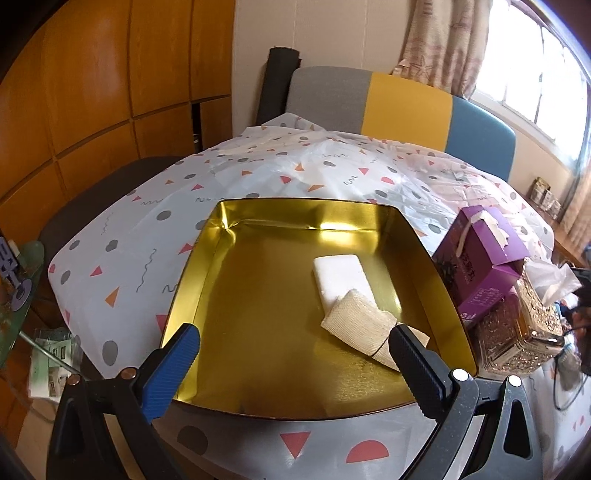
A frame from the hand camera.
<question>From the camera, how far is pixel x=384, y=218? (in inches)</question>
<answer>13.3 inches from the camera.</answer>
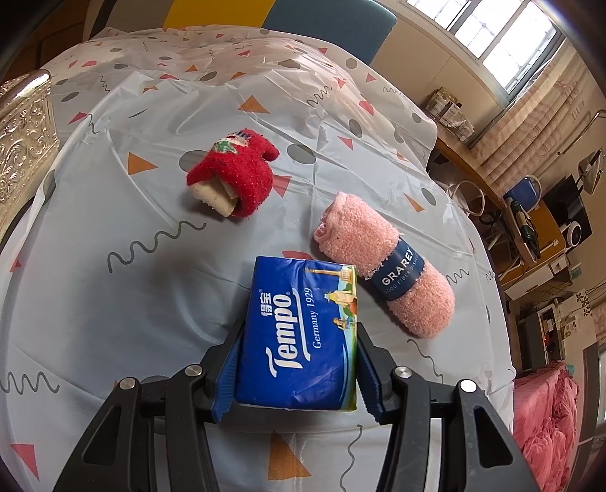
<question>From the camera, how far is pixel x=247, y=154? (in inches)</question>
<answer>4.7 inches from the camera.</answer>
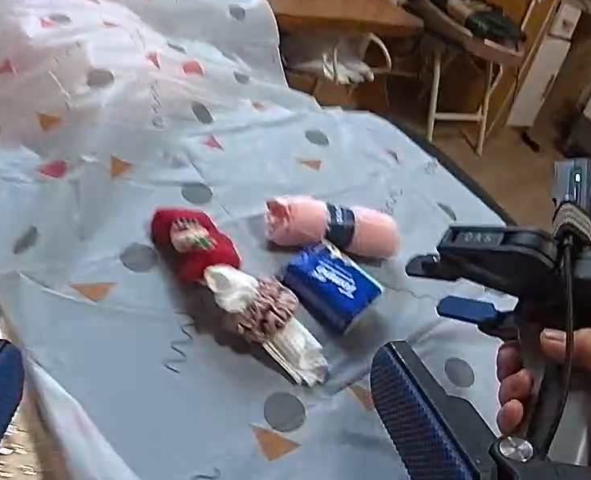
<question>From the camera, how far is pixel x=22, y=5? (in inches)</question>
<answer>20.9 inches from the camera.</answer>
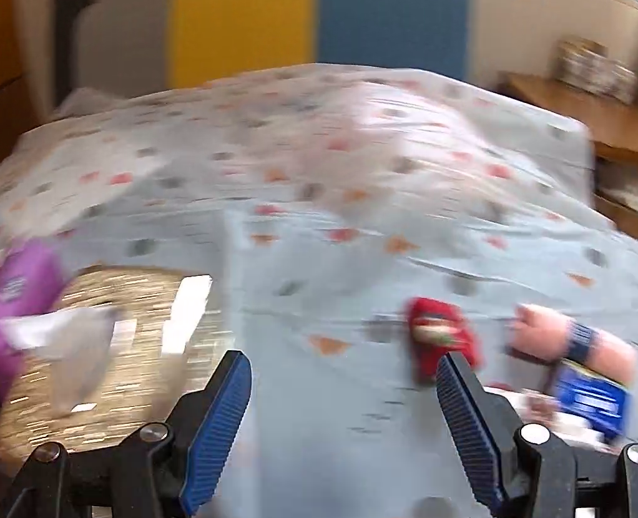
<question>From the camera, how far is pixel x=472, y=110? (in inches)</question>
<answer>24.7 inches from the camera.</answer>
